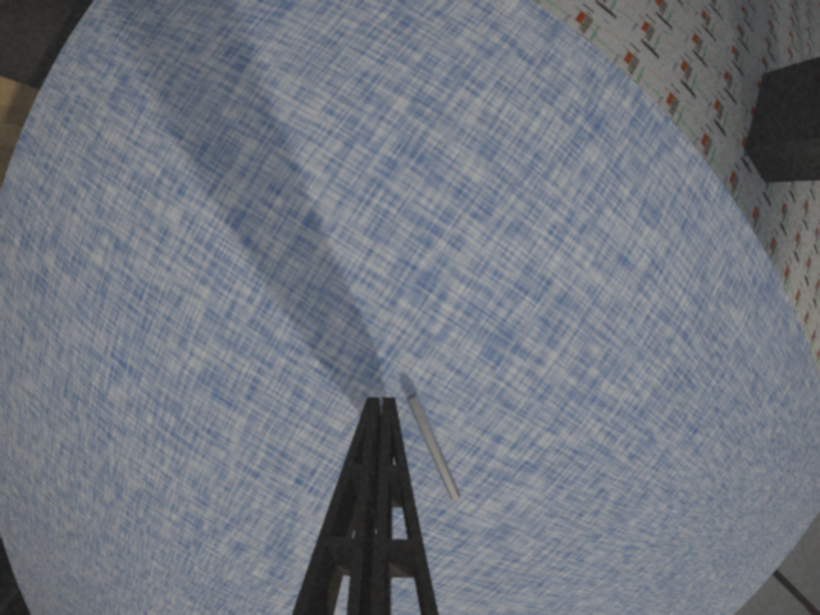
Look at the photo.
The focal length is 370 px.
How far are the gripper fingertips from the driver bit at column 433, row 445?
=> Approximately 2.3 cm.
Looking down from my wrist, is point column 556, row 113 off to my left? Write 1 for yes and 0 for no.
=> 0
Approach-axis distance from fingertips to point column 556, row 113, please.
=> Approximately 4.4 cm.
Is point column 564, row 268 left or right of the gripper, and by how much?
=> 6.5 cm right.
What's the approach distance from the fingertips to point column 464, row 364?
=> Approximately 1.1 cm.
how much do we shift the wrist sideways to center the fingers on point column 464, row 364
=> 2.9 cm right.
